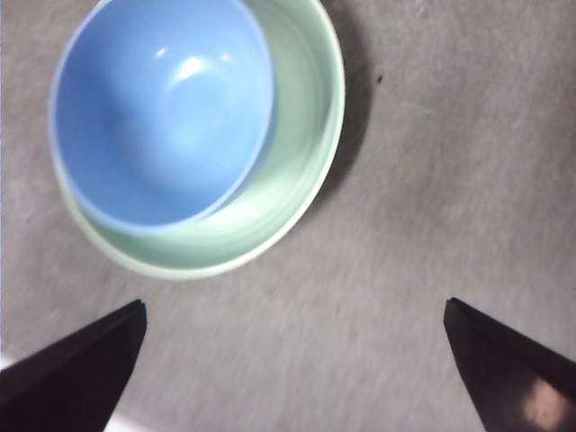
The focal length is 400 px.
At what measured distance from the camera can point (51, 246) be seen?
0.30m

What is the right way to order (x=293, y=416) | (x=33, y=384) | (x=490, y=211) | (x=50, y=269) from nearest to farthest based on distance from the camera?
(x=33, y=384)
(x=490, y=211)
(x=293, y=416)
(x=50, y=269)

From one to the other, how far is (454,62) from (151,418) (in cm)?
29.3

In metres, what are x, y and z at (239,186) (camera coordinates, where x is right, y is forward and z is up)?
(-0.029, 0.210, 0.015)

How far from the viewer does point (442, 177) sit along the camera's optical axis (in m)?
0.23

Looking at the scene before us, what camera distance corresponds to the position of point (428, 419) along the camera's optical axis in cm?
22.5

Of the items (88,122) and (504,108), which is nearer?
(504,108)

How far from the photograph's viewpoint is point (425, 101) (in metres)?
0.23

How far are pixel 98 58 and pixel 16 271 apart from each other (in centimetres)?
18.0

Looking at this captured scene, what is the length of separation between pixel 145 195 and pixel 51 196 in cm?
10.5

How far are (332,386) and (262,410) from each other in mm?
48

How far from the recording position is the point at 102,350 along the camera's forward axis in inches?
3.92

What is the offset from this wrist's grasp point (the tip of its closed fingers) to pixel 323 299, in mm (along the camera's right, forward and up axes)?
(16, 123, -22)

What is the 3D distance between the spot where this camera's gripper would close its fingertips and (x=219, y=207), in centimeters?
10.4

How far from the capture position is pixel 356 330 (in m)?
0.24

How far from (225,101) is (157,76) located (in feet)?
0.17

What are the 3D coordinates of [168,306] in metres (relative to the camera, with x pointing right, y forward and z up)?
(-0.086, 0.276, -0.062)

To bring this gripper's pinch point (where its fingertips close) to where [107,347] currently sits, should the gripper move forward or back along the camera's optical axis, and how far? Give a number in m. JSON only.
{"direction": "back", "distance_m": 0.021}

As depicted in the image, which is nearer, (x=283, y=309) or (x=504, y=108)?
(x=504, y=108)

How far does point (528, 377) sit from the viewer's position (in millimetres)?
84

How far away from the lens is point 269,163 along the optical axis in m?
0.26

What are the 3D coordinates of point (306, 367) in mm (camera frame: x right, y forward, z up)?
(7, 246, -93)

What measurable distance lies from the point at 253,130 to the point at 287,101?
0.03 meters

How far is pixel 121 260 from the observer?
0.844ft

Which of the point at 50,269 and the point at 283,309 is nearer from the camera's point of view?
the point at 283,309

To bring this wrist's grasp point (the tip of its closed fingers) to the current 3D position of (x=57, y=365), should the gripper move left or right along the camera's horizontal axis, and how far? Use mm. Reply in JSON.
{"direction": "left", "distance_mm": 50}

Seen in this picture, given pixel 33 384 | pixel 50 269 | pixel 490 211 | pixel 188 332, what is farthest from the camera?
pixel 50 269
